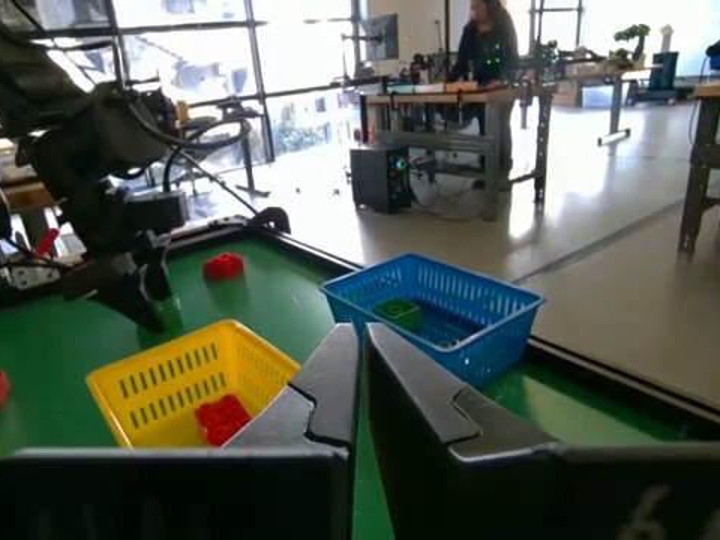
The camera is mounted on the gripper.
Need depth of the point at [618, 239] from the camera. A rough figure will do.
Answer:
2.8 m.
is the point at [671, 27] more distant from the lens than the point at [651, 366]
Reply YES or NO.
Answer:
YES.
Do you think the point at [377, 212] or the point at [219, 396] is closer to the camera?
Answer:
The point at [219, 396].
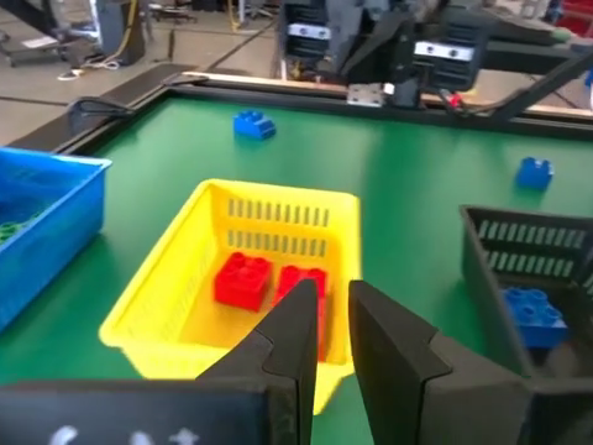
Need depth of the point at [536, 27] from the camera. A rough figure will do.
Answer:
0.9 m.
is the point at [167, 84] more distant from the lens than the point at [351, 246]
Reply YES or NO.
Answer:
YES.
Do you think the point at [190, 94] or the point at [194, 318] is closer to the camera?
Answer:
The point at [194, 318].
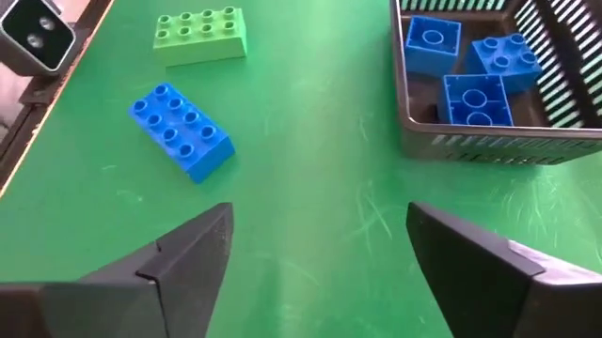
Need depth of the point at [435, 268] from the camera. A rough figure will do.
Answer:
0.1 m.
is the point at [22, 134] more distant from the lens than the point at [578, 140]
Reply YES or NO.
Answer:
YES.
Do you think the point at [411, 127] or the point at [114, 79] is closer to the camera?
Answer:
The point at [411, 127].
